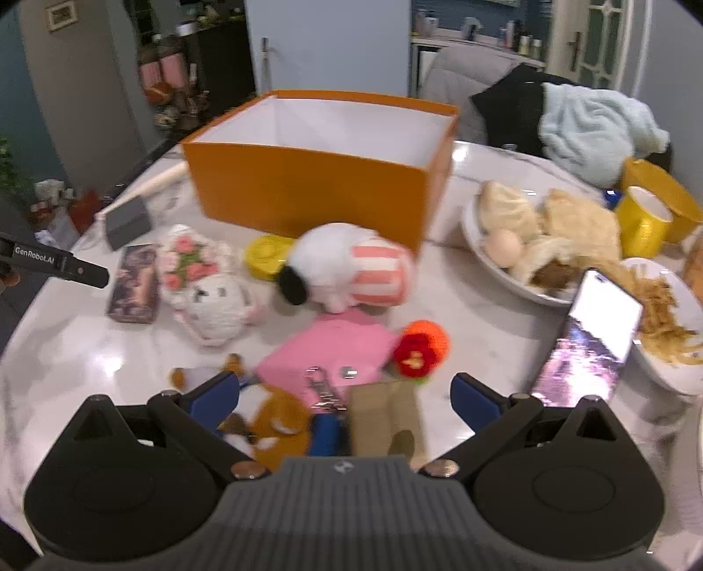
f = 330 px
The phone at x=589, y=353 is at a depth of 22.0 cm.
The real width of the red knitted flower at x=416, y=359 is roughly 2.9 cm.
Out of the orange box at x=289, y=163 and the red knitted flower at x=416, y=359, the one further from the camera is the orange box.
